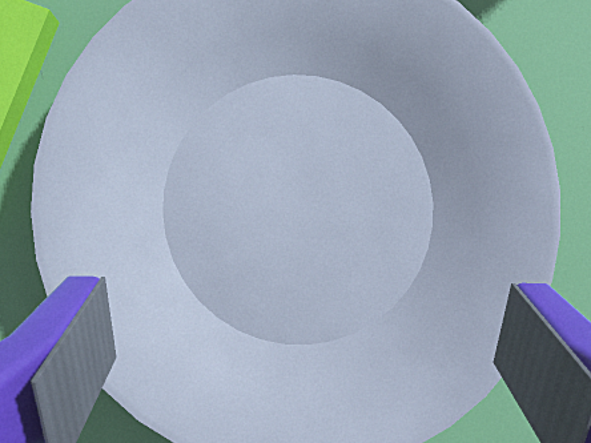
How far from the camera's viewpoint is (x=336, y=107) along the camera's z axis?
189mm

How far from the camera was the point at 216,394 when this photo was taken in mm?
166

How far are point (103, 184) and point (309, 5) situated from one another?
3.69 inches

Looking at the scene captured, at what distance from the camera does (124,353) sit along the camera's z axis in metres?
0.16

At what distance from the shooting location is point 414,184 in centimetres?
18.9

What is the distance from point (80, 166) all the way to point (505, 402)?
0.564ft

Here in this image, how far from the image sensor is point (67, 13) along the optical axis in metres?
0.19

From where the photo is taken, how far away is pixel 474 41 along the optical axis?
0.585ft

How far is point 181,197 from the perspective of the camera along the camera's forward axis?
0.592 feet

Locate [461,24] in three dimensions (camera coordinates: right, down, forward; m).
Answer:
(0.057, -0.067, 0.178)

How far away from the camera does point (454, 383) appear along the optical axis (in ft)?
0.55

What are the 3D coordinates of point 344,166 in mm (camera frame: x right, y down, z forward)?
(18, -20, 187)
